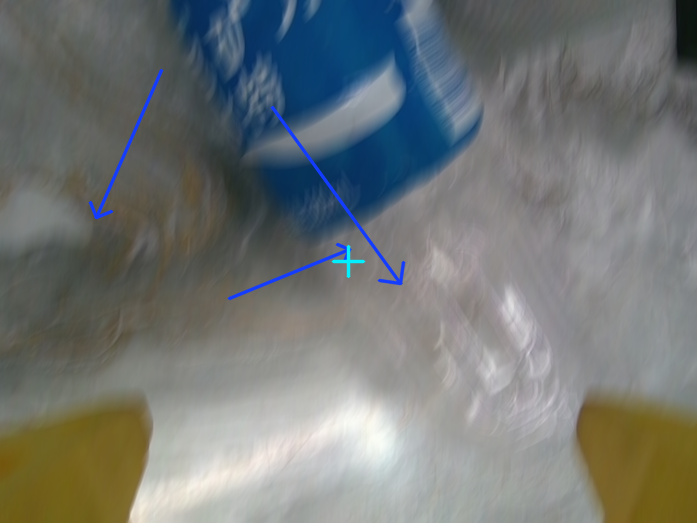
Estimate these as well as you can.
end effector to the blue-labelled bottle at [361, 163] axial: 32 mm
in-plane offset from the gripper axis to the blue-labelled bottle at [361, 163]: 0 mm to the right / 49 mm up
